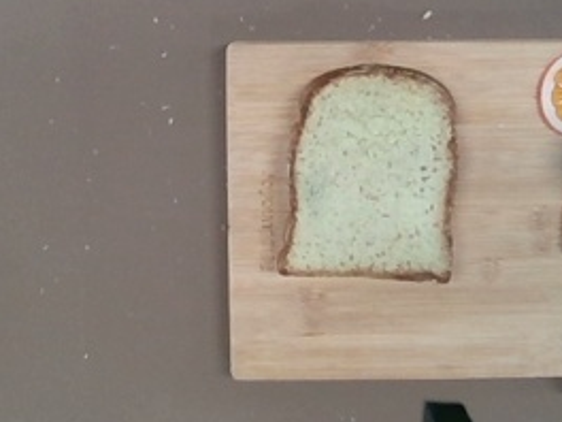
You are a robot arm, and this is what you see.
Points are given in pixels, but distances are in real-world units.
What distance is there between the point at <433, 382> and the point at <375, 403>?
about 4.5 centimeters
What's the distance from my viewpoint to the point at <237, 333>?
about 59.0 centimeters
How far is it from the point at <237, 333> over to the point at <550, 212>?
about 23.0 centimeters
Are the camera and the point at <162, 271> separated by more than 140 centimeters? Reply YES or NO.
NO
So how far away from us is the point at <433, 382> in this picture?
about 61.9 centimeters
